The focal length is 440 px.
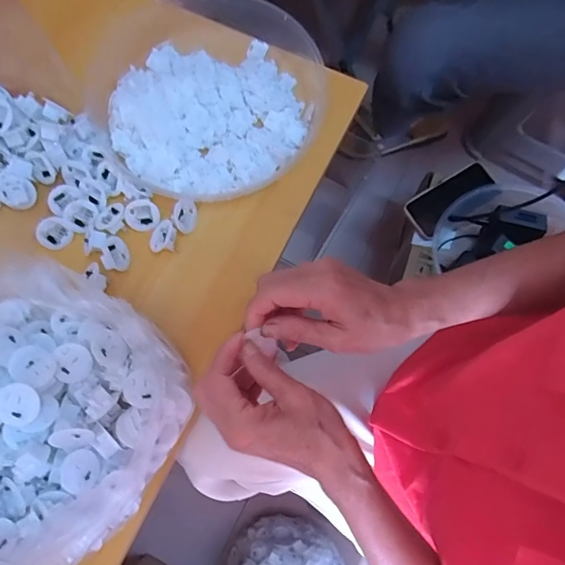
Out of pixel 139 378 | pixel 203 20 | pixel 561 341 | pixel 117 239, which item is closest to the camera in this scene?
pixel 561 341

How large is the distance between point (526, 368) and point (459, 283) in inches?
3.04

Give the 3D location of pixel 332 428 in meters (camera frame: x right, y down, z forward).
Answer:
(0.033, 0.096, 0.282)

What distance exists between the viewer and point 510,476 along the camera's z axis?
10.20 inches

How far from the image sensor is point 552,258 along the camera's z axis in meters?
0.355

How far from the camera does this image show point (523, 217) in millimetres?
731

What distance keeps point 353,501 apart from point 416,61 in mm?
555

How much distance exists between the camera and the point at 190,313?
44.0cm

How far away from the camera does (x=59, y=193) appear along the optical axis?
42.9cm

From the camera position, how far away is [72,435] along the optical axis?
317 mm

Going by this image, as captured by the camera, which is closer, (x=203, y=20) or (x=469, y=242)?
(x=203, y=20)

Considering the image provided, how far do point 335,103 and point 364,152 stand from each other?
55.7 cm

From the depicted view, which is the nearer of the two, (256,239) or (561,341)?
(561,341)

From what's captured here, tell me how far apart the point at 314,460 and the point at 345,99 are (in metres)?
0.375

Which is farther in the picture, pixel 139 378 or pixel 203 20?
pixel 203 20

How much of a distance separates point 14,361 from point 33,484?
0.100m

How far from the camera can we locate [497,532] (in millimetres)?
242

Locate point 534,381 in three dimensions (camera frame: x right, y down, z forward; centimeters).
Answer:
(15.8, 6.3, 28.0)

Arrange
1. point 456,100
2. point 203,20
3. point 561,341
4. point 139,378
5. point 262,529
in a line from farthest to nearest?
point 262,529
point 456,100
point 203,20
point 139,378
point 561,341

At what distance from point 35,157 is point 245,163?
0.204 m

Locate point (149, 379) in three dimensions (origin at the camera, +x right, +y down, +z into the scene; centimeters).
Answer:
(-10.9, 8.0, 35.0)

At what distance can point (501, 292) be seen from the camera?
0.342 meters

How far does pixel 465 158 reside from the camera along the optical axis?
105.6 cm
